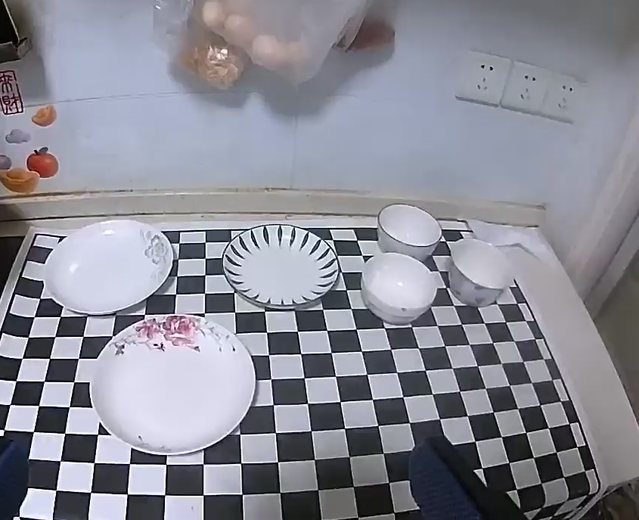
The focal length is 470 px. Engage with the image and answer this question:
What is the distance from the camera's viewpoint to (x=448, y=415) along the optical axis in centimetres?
57.9

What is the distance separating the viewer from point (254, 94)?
2.252 ft

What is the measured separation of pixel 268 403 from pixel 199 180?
0.42m

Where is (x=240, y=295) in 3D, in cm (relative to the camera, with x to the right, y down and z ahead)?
(-11.7, 5.3, 68.1)

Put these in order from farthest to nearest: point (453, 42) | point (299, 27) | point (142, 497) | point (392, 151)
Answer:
point (392, 151) → point (453, 42) → point (299, 27) → point (142, 497)

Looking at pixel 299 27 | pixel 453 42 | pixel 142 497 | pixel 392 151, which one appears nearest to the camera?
pixel 142 497

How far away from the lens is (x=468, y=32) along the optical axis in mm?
646

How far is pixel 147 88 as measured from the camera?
64.6 cm

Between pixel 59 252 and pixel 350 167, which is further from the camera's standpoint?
pixel 350 167

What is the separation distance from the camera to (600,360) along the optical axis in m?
0.69

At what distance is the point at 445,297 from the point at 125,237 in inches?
21.19

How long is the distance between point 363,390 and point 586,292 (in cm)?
59.0

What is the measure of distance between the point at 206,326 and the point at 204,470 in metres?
0.20

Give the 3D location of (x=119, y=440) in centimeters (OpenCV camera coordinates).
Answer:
(-23.2, 21.5, 48.1)

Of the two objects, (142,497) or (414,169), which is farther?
(414,169)

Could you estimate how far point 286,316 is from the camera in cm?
66.3

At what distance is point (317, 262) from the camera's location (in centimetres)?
75.2

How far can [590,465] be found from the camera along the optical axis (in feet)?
1.78

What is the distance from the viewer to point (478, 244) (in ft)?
2.47

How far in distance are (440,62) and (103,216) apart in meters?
0.64

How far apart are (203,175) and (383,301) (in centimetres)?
37.5

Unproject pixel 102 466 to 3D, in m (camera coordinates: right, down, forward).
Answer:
(-0.243, 0.239, 0.451)

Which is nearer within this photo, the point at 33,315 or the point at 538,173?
the point at 33,315
